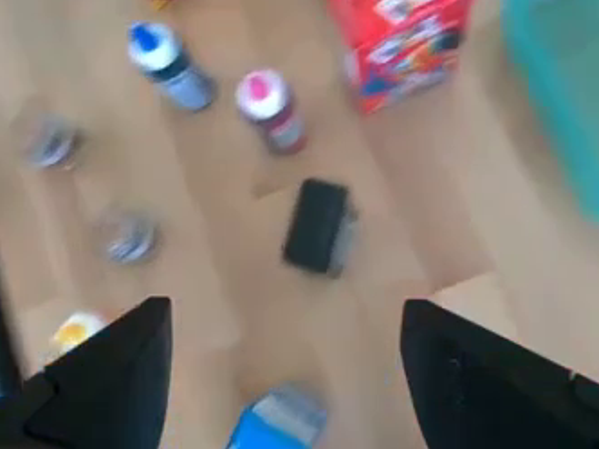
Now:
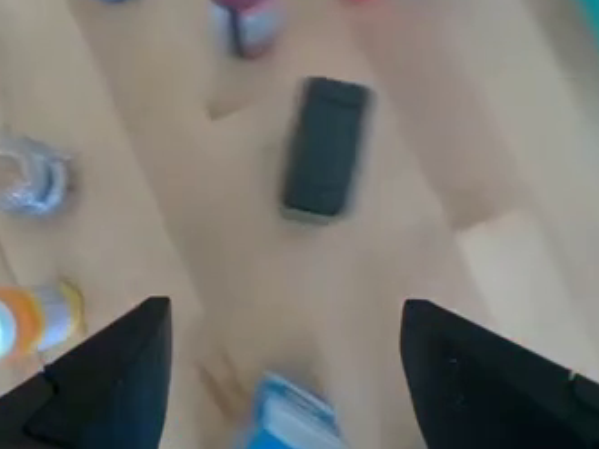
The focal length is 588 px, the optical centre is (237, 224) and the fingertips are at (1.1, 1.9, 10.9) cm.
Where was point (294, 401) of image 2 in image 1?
[285, 399]
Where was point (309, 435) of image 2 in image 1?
[282, 417]
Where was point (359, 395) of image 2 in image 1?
[353, 406]
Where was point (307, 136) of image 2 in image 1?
[303, 219]
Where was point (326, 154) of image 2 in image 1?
[314, 231]
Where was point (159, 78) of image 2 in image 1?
[221, 167]
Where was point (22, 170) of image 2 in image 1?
[122, 230]
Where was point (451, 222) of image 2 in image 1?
[431, 284]
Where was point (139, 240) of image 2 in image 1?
[199, 284]
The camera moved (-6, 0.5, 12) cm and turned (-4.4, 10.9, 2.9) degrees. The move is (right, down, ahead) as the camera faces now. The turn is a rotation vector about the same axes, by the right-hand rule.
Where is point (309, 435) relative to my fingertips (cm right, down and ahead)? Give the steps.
Same point in image 1: (282, 417)
Lens distortion: small
Without the rotation = (282, 417) rotated by (4.4, -10.9, -2.9) degrees = (178, 369)
Shift in x = 178 - 309 = -131 px
Pixels from centre = 178 - 237 = -59 px
Depth = (focal length * move right - pixels from centre * move ahead) / shift = (588 * (-6) - (-59) * 12) / (-131) = (-3528 - (-708)) / (-131) = -2820 / (-131) = 21.5 cm
Right of the camera = (x - centre x) * depth / focal length = (309 - 237) * 21.5 / 588 = 2.6 cm
Down from the camera = (y - centre y) * depth / focal length = (435 - 224) * 21.5 / 588 = 7.7 cm
Offset = (right, down, depth) - fingertips = (2.6, 7.7, 21.5) - (1.1, 1.9, 10.9) = (1.5, 5.8, 10.6) cm
Would the fingertips close on that exact spot? no
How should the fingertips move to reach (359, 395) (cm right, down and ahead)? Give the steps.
Same point in image 1: (353, 406)
Lens distortion: small
Without the rotation = (353, 406) rotated by (4.4, -10.9, -2.9) degrees = (246, 351)
Shift in x = 246 - 359 = -113 px
Pixels from centre = 246 - 237 = 9 px
Depth = (focal length * move right - pixels from centre * move ahead) / shift = (588 * (-6) - 9 * 12) / (-113) = (-3528 - 108) / (-113) = -3636 / (-113) = 32.2 cm
Right of the camera = (x - centre x) * depth / focal length = (359 - 237) * 32.2 / 588 = 6.7 cm
Down from the camera = (y - centre y) * depth / focal length = (395 - 224) * 32.2 / 588 = 9.4 cm
Offset = (right, down, depth) - fingertips = (6.7, 9.4, 32.2) - (1.1, 1.9, 10.9) = (5.6, 7.5, 21.3) cm
Would the fingertips close on that exact spot? no
